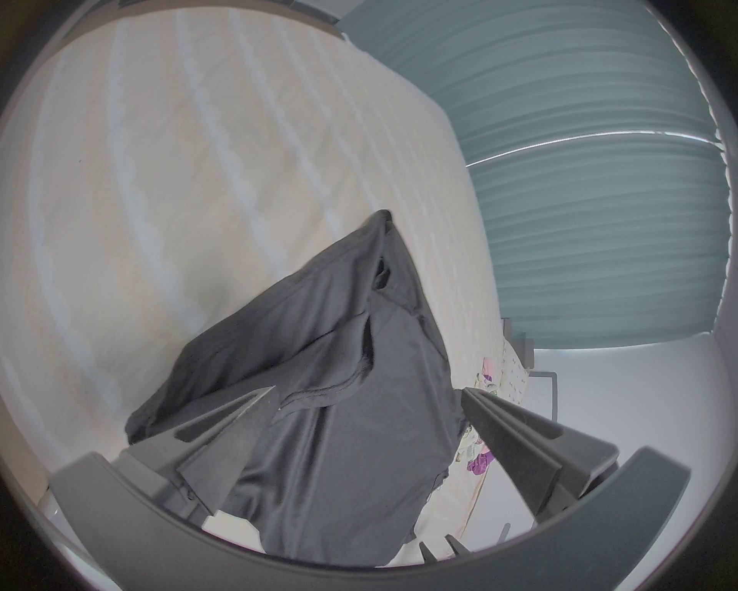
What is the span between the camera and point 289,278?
6.14 inches

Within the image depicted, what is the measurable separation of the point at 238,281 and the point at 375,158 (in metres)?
0.265

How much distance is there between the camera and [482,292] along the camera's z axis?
75.3 cm

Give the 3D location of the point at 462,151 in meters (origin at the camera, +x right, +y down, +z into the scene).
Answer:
(0.644, -0.980, 1.087)

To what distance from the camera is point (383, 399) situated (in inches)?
9.08

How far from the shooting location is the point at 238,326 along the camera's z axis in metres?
0.119

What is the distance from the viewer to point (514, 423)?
5.3 cm

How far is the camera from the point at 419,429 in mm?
293

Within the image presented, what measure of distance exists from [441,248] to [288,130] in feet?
1.203

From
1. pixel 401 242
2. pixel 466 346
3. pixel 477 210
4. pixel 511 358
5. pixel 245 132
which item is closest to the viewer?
pixel 245 132

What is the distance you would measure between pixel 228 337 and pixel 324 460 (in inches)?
5.65

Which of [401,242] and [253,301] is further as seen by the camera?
[401,242]

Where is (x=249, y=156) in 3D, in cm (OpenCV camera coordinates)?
(-10.0, -11.8, 13.3)

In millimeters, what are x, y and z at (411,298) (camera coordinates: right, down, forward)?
(63, 4, 281)

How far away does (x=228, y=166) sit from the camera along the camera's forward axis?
12.0cm

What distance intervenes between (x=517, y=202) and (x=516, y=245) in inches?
12.53

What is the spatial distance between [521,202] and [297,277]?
1.548 metres

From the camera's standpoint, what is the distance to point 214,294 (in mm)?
116

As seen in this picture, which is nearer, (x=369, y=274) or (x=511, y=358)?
(x=369, y=274)

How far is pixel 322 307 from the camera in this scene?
0.563ft

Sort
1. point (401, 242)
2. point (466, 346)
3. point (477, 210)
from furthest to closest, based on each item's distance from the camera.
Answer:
point (477, 210) > point (466, 346) > point (401, 242)

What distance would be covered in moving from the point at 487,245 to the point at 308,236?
45.55 inches

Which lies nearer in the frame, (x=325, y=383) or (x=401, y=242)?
(x=325, y=383)
